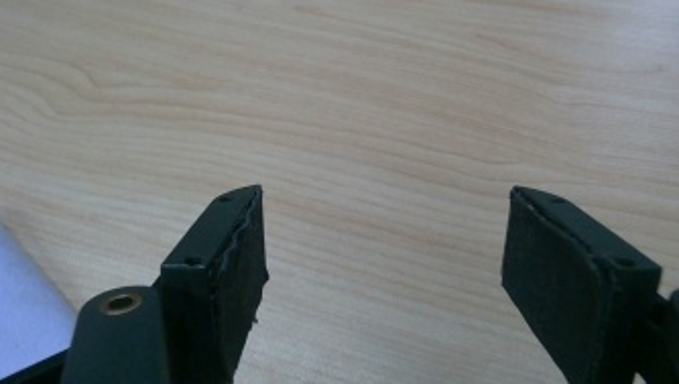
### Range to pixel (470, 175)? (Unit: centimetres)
It's about 18.7 cm away.

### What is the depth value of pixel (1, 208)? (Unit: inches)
7.5 in.

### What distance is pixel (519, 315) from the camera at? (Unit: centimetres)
14.7 cm or so.

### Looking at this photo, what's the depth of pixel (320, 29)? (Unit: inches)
10.4 in, roughly.

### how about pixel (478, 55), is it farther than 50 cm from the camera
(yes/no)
No.

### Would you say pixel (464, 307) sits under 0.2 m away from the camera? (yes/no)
Yes.

